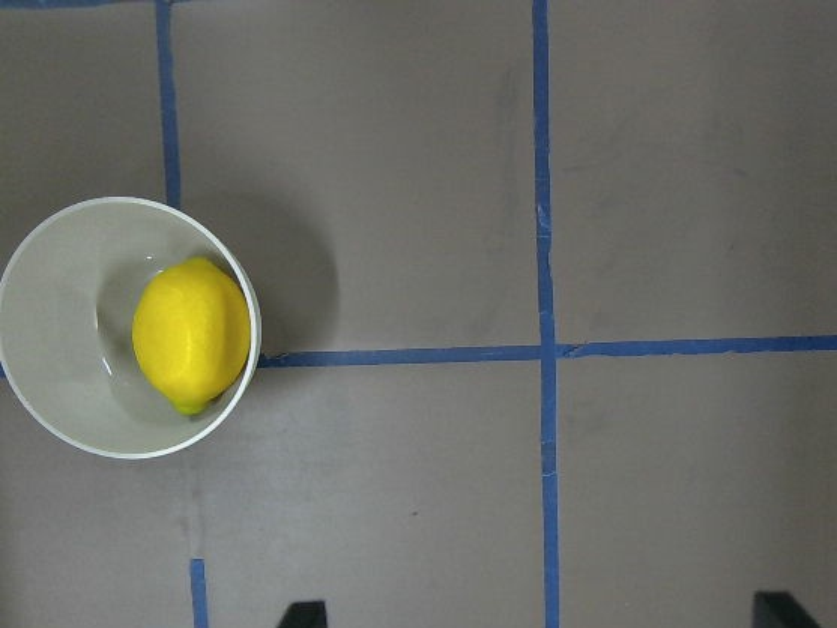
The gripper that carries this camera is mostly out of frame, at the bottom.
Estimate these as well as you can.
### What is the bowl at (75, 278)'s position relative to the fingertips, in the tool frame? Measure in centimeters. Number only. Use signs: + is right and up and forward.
(-26.7, 7.8, 28.3)

